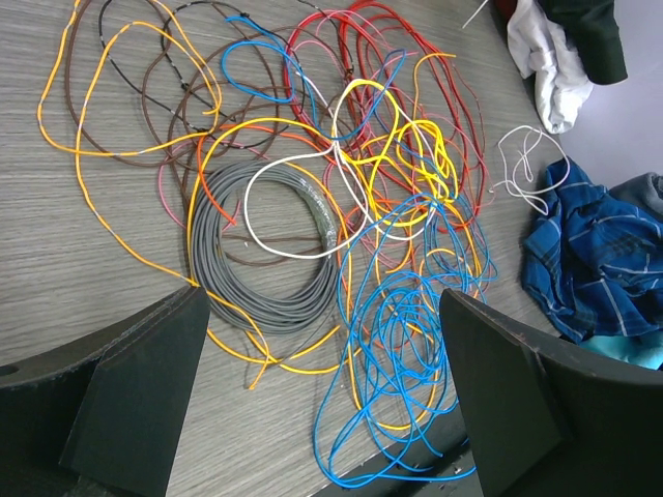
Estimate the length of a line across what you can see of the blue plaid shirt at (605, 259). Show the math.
Actual size ~ 19.1 cm
Opposite edges: (558, 328), (640, 210)
Size in pixels = sqrt((640 - 558)**2 + (328 - 210)**2) = 144 px
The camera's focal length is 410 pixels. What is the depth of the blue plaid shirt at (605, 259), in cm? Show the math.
Depth = focal length * actual size / size in pixels = 410 * 19.1 / 144 = 54.4 cm
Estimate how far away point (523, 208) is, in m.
0.530
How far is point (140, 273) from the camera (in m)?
0.232
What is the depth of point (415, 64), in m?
0.449
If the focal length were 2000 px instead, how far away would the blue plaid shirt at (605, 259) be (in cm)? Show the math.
Depth = focal length * actual size / size in pixels = 2000 * 19.1 / 144 = 265.3 cm
